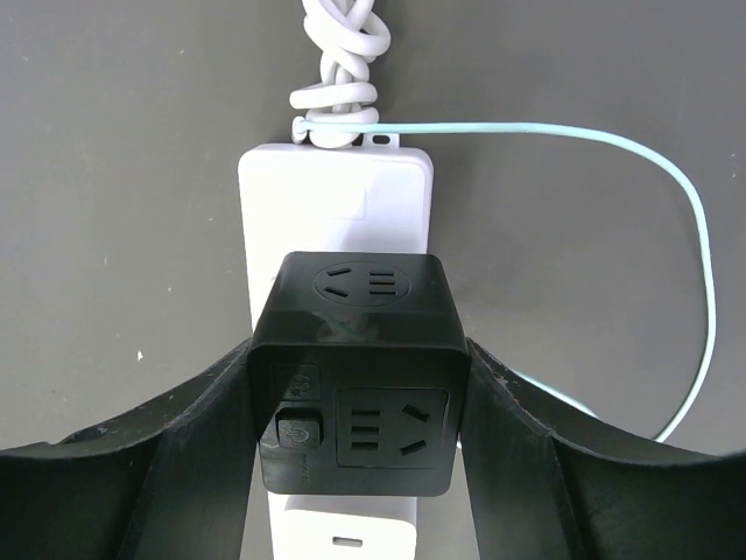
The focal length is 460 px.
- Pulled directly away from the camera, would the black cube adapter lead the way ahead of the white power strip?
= no
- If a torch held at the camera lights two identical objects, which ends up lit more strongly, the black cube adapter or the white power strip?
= the black cube adapter
